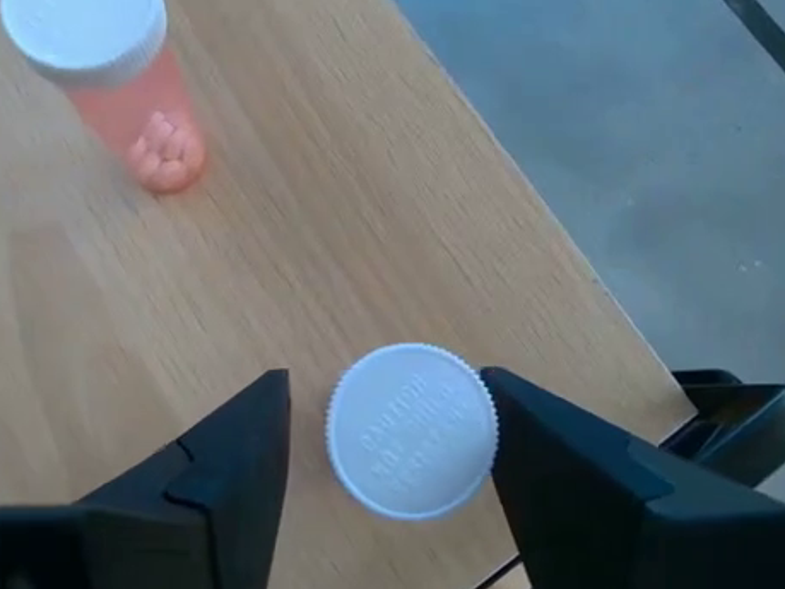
width (the white cap at (411,430)) - 27 mm
the white cap at (411,430) observed depth - 85 mm
